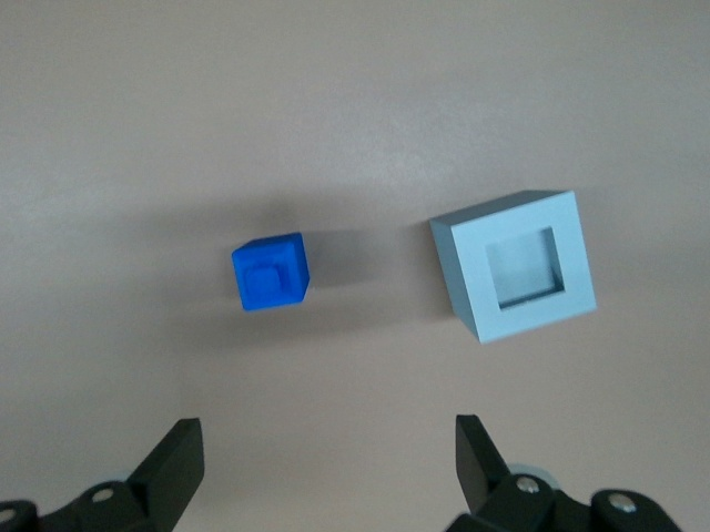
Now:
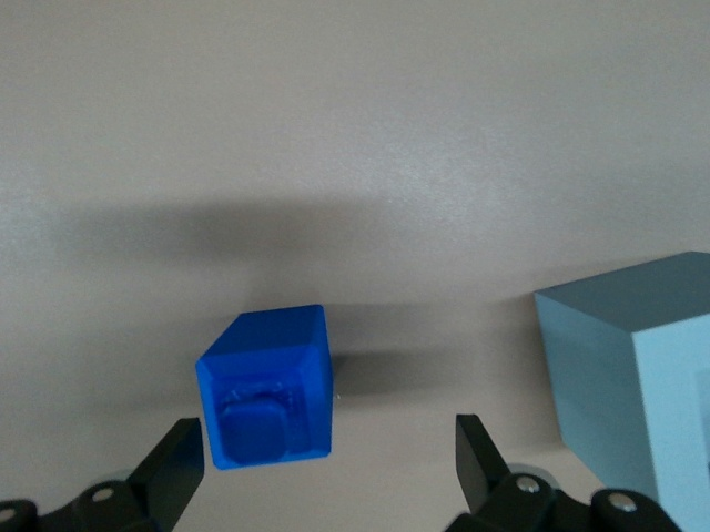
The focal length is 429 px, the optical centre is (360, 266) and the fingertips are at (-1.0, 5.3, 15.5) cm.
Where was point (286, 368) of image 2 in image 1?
[278, 253]
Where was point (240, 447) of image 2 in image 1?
[257, 293]
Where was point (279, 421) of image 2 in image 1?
[275, 279]
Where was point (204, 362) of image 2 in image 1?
[235, 254]
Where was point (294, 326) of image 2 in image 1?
[282, 238]
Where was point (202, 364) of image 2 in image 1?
[234, 255]
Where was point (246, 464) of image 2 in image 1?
[260, 306]
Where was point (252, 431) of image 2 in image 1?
[261, 284]
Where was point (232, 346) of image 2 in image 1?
[249, 246]
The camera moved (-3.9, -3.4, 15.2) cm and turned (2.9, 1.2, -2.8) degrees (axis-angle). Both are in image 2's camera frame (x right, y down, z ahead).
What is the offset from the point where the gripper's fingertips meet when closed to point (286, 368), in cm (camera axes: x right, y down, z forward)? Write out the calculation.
Match in image 1: (278, 253)
Lens distortion: small
Corrected for the turn = (278, 253) rotated by (-2.9, -1.2, 2.8) degrees = (269, 270)
Disparity in y = 270 - 368 = -98 px
Pixels from centre = 270 - 266 = 4 px
Depth = (focal length × move down - pixels from centre × move ahead) / disparity = (429 × (-3.4) - 4 × 15.2) / (-98) = (-1458.6 - 60.8) / (-98) = -1519.4 / (-98) = 15.5 cm
Right of the camera = (x - centre x) × depth / focal length = (286 - 360) × 15.5 / 429 = -2.7 cm
Down from the camera = (y - centre y) × depth / focal length = (368 - 266) × 15.5 / 429 = 3.7 cm
Offset = (right, down, depth) - fingertips = (-2.7, 3.7, 15.5) - (-1.0, 5.3, 15.5) = (-1.7, -1.6, 0.0) cm
Between the fingers? maybe
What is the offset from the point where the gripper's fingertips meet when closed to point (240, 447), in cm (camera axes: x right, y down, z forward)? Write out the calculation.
Match in image 1: (257, 293)
Lens distortion: small
Corrected for the turn = (257, 293) rotated by (-2.9, -1.2, 2.8) degrees = (245, 310)
Disparity in y = 310 - 447 = -137 px
Pixels from centre = 310 - 266 = 44 px
Depth = (focal length × move down - pixels from centre × move ahead) / disparity = (429 × (-3.4) - 44 × 15.2) / (-137) = (-1458.6 - 668.8) / (-137) = -2127.4 / (-137) = 15.5 cm
Right of the camera = (x - centre x) × depth / focal length = (240 - 360) × 15.5 / 429 = -4.3 cm
Down from the camera = (y - centre y) × depth / focal length = (447 - 266) × 15.5 / 429 = 6.5 cm
Offset = (right, down, depth) - fingertips = (-4.3, 6.5, 15.5) - (-1.0, 5.3, 15.5) = (-3.3, 1.2, 0.0) cm
Between the fingers? maybe
